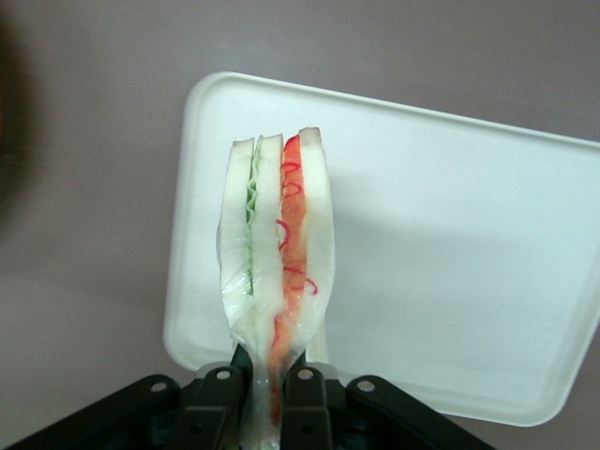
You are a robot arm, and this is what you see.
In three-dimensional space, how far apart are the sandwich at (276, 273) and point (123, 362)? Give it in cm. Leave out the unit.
30.1
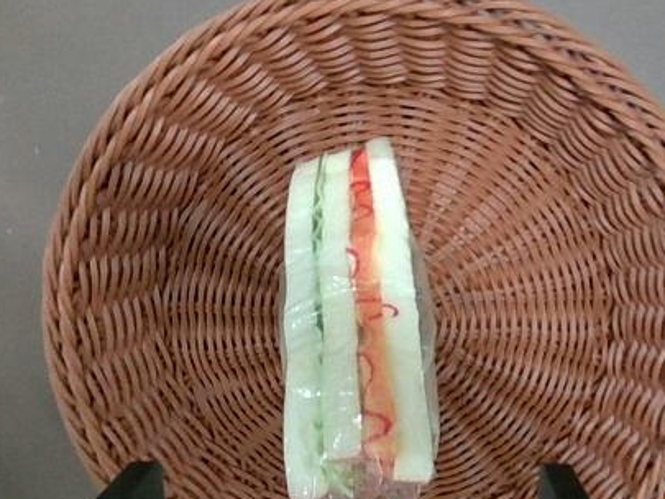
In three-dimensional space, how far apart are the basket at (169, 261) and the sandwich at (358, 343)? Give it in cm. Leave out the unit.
13.8
